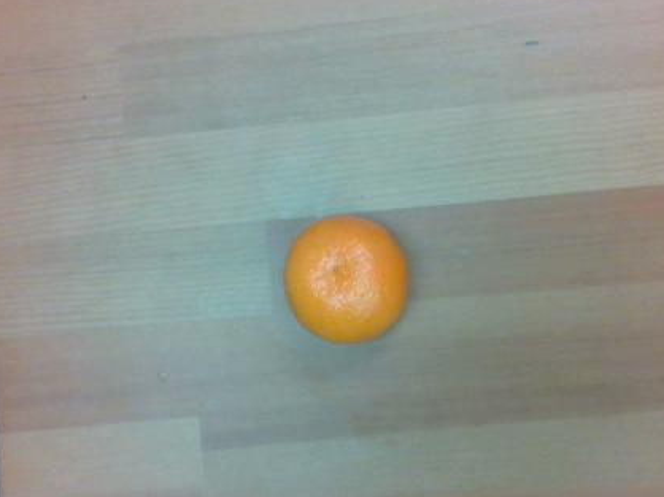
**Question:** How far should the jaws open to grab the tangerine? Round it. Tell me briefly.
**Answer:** About 5 cm.

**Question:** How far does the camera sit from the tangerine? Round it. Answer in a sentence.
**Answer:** I'd say 37 cm.

